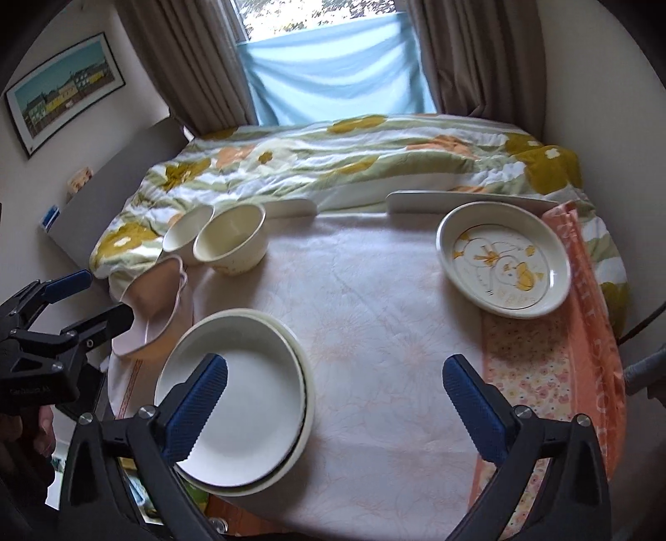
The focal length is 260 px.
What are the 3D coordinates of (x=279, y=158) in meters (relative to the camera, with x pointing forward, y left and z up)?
(0.935, 0.220, 0.511)

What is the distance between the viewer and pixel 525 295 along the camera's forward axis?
8.93 inches

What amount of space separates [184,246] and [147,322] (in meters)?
0.140

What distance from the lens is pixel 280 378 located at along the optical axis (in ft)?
0.751

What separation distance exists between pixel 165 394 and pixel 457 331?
0.323 metres

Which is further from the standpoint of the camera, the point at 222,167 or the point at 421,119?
the point at 222,167

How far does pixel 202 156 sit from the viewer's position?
44.61 inches

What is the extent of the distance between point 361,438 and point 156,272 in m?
0.378

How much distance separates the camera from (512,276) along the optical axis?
0.245 meters

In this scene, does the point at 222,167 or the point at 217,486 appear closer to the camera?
the point at 217,486

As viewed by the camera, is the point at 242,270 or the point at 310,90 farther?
the point at 310,90

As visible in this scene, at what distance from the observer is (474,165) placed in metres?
0.623

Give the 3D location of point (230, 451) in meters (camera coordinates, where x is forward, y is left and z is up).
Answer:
(0.200, 0.104, -0.169)

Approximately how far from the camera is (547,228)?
9.21 inches

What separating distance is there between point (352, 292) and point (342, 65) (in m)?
1.442

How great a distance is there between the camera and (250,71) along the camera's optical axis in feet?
3.602

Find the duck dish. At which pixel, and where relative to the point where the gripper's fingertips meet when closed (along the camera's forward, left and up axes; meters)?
(504,266), offset (0.125, -0.202, 0.057)

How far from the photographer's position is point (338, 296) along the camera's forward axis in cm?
28.8
